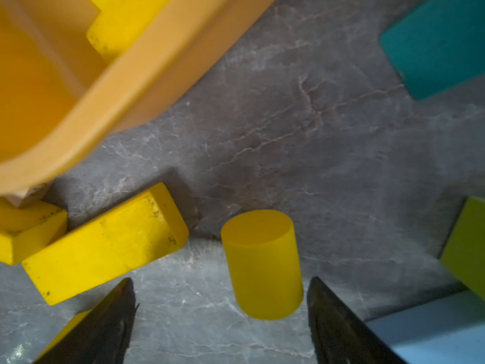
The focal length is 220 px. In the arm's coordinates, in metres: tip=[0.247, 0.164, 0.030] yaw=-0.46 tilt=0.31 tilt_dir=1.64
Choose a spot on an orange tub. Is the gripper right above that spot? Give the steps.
Orange tub: at (41, 148)
Going straight down, the gripper lands at: (225, 263)
Error right in the picture ~ -0.025 m
Error up in the picture ~ 0.064 m
Picture right, in the arm's axes = (cos(yaw), sin(yaw)) = (cos(-0.46), sin(-0.46)) = (0.896, -0.444)
Picture up, in the arm's axes = (-sin(yaw), cos(yaw)) = (0.444, 0.896)
Move = error right * picture right + error up * picture up = -0.025 * (0.896, -0.444) + 0.064 * (0.444, 0.896) = (0.006, 0.068) m
New position = tip + move = (0.247, 0.164) + (0.006, 0.068) = (0.253, 0.232) m
Length of the move = sqrt(0.006**2 + 0.068**2) = 0.068 m
Lined up (within 0.02 m)? 0.068 >= 0.02, so no
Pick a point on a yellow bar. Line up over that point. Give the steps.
Yellow bar: at (106, 245)
Going straight down, the gripper lands at: (225, 263)
Error right in the picture ~ -0.057 m
Error up in the picture ~ 0.013 m
Picture right, in the arm's axes = (cos(yaw), sin(yaw)) = (cos(-0.46), sin(-0.46)) = (0.896, -0.444)
Picture up, in the arm's axes = (-sin(yaw), cos(yaw)) = (0.444, 0.896)
Move = error right * picture right + error up * picture up = -0.057 * (0.896, -0.444) + 0.013 * (0.444, 0.896) = (-0.045, 0.037) m
New position = tip + move = (0.247, 0.164) + (-0.045, 0.037) = (0.202, 0.201) m
Length of the move = sqrt((-0.045)**2 + 0.037**2) = 0.058 m
Lined up to begin with (within 0.02 m)? 0.058 >= 0.02, so no
